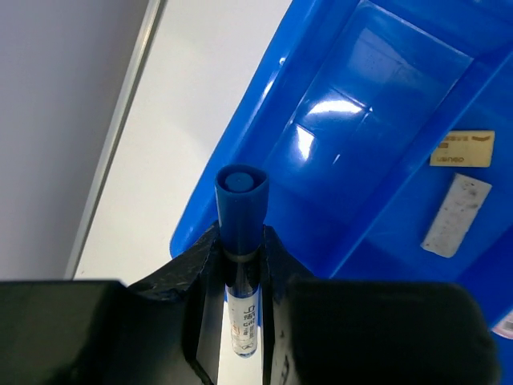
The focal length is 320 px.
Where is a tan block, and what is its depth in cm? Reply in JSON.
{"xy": [461, 150], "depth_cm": 19.2}
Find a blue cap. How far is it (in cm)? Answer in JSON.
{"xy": [241, 200], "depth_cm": 9.8}
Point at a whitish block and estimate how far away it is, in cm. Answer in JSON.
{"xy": [455, 215], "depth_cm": 20.1}
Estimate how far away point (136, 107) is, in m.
0.27
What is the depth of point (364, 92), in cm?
20.8
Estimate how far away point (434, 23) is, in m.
0.18
